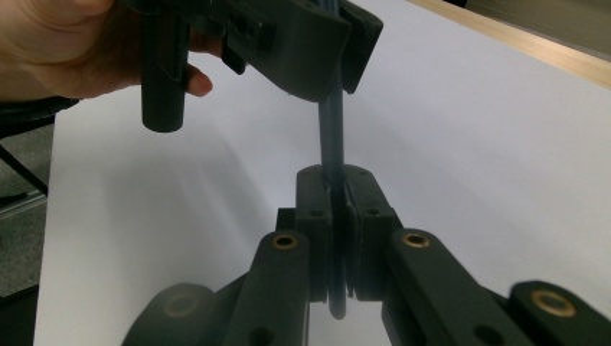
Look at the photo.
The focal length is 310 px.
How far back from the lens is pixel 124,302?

About 0.189 m

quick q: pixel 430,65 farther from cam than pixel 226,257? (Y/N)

Y

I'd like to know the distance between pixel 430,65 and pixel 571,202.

About 0.203 m

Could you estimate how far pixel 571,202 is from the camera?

About 0.217 m

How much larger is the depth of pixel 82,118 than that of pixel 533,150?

About 0.073 m

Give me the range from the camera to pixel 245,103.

About 0.325 m

